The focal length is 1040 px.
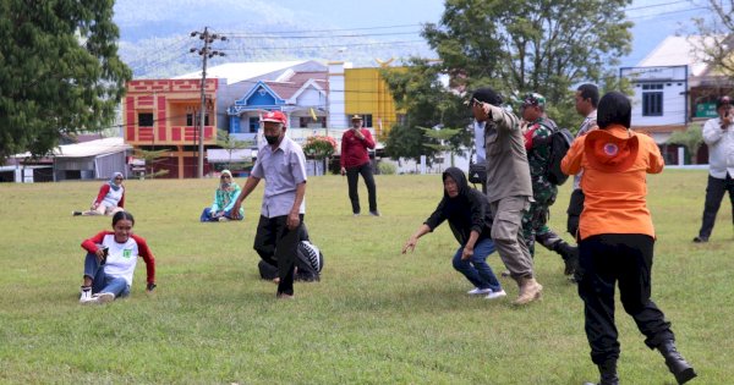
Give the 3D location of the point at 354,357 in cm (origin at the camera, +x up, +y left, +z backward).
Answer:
(-112, 9, -707)

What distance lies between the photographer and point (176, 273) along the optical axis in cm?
1212

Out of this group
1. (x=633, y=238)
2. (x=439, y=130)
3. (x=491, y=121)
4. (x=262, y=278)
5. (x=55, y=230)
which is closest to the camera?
(x=633, y=238)

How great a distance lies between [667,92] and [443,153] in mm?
19620

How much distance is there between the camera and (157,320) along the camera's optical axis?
8.50 m

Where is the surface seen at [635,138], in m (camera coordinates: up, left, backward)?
(0.32, -1.61, -6.24)

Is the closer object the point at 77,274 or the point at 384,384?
the point at 384,384

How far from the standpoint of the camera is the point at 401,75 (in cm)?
6300

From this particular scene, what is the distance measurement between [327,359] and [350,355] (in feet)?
0.74

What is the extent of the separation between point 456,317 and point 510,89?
5307 centimetres

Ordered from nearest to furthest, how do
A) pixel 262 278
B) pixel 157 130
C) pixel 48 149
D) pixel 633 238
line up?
pixel 633 238
pixel 262 278
pixel 48 149
pixel 157 130

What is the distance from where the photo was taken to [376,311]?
9078 millimetres

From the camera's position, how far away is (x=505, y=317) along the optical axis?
870cm

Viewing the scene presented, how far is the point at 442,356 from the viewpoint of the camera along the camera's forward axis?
23.4 ft

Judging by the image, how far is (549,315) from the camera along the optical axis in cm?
870

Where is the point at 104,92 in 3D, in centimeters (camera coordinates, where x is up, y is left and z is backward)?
(231, 604, -2395)

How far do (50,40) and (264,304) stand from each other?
11.9 m

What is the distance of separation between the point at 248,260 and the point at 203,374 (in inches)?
266

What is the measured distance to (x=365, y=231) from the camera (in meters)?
17.1

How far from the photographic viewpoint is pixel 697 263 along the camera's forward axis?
1167cm

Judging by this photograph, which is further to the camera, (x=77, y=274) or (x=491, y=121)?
(x=77, y=274)

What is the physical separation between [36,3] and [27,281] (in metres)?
8.93

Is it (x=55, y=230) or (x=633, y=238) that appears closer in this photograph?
(x=633, y=238)
